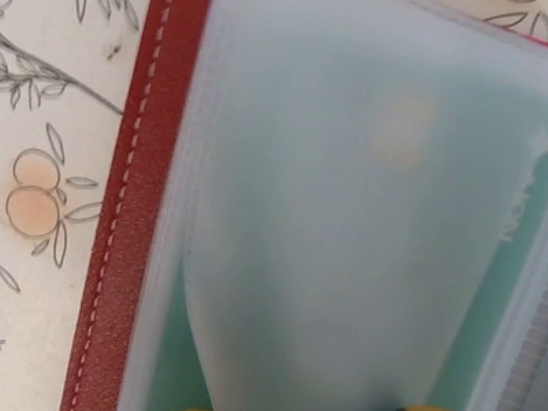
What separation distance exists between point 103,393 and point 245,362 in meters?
0.03

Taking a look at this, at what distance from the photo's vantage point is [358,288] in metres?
0.09

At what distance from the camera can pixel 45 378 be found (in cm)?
10.6

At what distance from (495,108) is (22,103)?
0.265 ft

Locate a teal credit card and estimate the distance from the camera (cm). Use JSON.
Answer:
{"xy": [544, 200], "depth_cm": 8.6}

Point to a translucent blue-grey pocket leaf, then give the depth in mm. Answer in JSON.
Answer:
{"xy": [346, 225], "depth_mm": 84}

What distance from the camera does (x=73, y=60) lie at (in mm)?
98

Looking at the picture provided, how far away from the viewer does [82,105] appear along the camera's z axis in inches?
3.90

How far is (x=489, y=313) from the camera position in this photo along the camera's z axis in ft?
0.29

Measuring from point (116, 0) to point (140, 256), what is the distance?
1.74 inches

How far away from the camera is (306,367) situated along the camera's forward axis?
88 millimetres

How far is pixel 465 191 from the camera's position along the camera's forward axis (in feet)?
0.27

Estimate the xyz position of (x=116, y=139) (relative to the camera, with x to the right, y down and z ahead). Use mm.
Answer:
(-27, -11, 97)

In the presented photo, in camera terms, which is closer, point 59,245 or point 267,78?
point 267,78

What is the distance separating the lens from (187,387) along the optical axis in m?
0.10

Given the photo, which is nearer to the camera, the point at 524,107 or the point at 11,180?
the point at 524,107

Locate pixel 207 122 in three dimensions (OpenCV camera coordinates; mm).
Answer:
(-11, -13, 87)

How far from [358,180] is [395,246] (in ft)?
0.04
